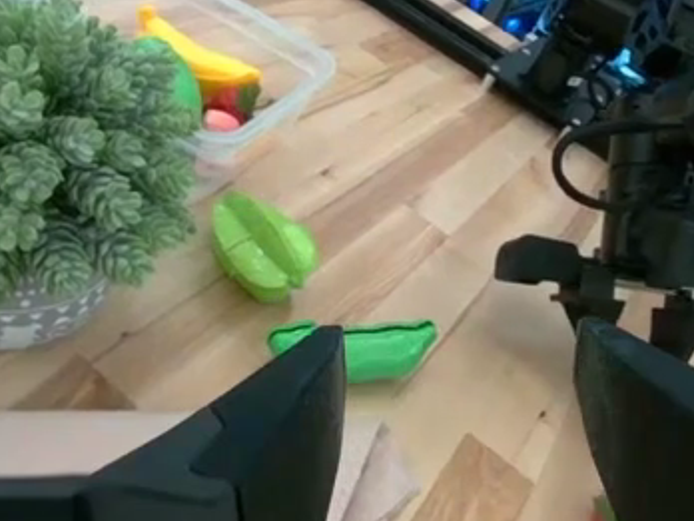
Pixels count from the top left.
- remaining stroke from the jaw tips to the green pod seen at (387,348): 0.21 m
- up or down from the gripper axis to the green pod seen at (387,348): down
